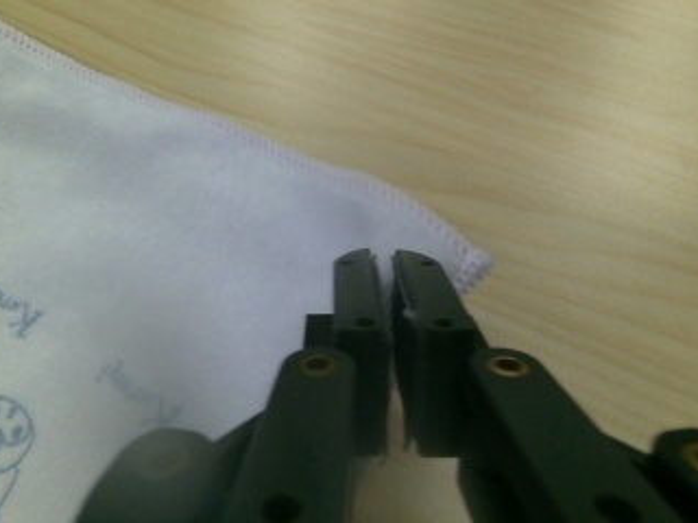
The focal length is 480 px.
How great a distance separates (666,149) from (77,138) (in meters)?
0.223

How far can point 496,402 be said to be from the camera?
6.2 centimetres

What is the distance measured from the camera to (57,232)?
15.1cm

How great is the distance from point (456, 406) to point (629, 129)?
0.545ft

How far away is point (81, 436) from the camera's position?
0.352 feet

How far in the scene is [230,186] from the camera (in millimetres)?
157

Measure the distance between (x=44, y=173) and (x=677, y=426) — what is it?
217mm

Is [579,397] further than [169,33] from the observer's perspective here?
No

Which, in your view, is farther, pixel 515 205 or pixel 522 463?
pixel 515 205

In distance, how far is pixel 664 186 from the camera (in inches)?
6.90

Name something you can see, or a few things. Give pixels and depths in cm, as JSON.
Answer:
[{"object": "cloth", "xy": [99, 219], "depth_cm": 15.3}]

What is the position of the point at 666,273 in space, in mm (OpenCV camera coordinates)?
(105, 4, 157)

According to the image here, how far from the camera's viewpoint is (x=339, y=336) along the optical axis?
0.076 meters

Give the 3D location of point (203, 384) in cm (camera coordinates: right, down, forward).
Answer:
(-3.5, 2.9, 11.2)

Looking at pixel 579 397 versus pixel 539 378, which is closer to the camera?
pixel 539 378

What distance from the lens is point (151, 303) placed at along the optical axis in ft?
0.425

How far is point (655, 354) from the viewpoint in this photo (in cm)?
14.3

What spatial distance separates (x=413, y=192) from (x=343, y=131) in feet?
0.134
